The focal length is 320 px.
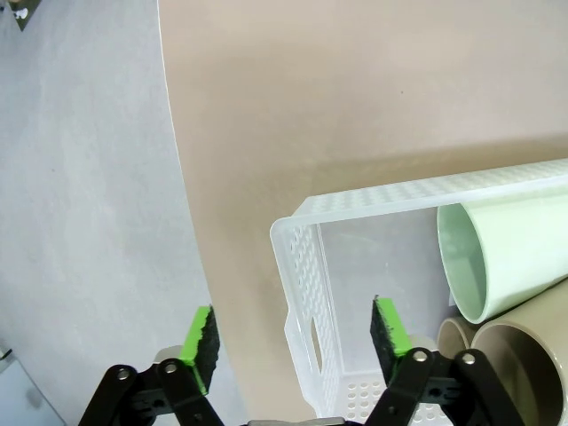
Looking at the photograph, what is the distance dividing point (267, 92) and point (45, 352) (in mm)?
2691

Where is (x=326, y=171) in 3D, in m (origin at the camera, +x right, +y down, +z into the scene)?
(0.031, -0.033, 0.229)

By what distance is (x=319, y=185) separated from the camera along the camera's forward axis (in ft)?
0.767

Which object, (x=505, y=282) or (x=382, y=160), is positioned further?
(x=382, y=160)

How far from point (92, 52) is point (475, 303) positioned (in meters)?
1.481

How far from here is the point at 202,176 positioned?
246mm

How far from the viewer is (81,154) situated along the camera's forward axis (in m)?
1.224

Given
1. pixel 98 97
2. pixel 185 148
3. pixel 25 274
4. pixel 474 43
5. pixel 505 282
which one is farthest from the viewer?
pixel 25 274

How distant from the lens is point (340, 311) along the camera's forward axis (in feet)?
0.875

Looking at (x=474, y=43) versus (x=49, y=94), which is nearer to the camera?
(x=474, y=43)

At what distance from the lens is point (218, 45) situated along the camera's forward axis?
0.687 ft

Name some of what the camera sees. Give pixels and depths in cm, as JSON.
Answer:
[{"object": "pale mint cup", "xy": [507, 256], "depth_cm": 13.9}]

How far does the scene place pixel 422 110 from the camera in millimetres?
201

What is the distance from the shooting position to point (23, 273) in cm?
158.0

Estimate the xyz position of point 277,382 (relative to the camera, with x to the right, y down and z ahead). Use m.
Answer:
(-0.007, 0.174, 0.310)

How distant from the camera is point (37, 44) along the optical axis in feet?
3.523

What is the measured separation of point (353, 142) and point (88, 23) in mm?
1427

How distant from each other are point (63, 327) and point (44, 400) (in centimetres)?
153.4
